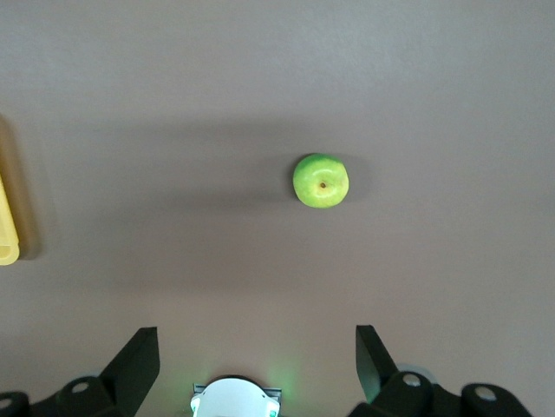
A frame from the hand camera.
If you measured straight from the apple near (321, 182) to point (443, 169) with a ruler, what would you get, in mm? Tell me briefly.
Best guess: 204 millimeters.
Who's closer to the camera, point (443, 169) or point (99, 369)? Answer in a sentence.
Point (443, 169) sits closer.
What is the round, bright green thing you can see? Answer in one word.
Apple
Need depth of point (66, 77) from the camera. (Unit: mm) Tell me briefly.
498 millimeters from the camera.
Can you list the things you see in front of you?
I see a green apple, part of a yellow object at the left edge, a white rounded object at the bottom, and two black gripper fingers, all against a plain grey surface.
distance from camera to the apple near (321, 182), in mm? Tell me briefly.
471 millimeters or so.
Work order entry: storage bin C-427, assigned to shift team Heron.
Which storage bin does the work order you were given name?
The work order names storage bin C-427.
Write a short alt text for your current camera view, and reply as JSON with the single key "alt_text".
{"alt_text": "A green apple on a plain grey surface, seen from above between black gripper fingers, with a yellow object partly visible at the left edge."}
